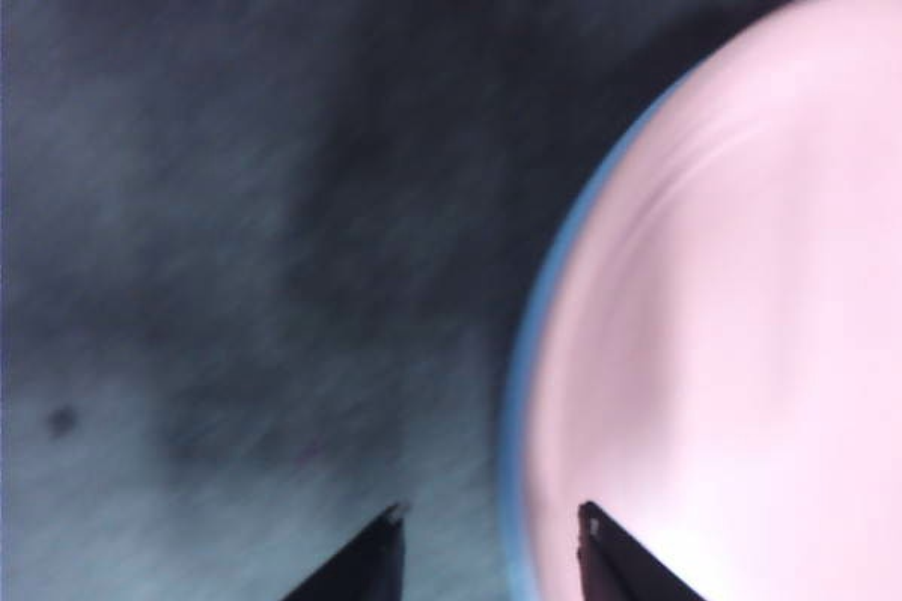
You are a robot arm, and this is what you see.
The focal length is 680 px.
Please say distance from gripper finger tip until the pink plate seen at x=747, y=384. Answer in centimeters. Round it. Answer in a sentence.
Measured from the fingertips, the pink plate seen at x=747, y=384 is 7 centimeters away.
